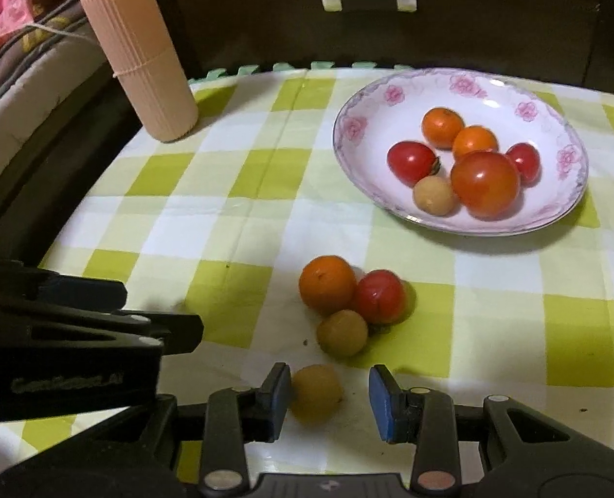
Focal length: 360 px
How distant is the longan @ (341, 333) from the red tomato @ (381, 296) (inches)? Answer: 1.1 in
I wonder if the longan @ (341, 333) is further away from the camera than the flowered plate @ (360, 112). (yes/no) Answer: No
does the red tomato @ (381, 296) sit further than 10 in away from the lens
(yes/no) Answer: No
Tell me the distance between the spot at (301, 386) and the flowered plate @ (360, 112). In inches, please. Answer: 8.1 in
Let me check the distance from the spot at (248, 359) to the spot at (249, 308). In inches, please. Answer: 1.3 in
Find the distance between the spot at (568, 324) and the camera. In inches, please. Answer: 6.5 in
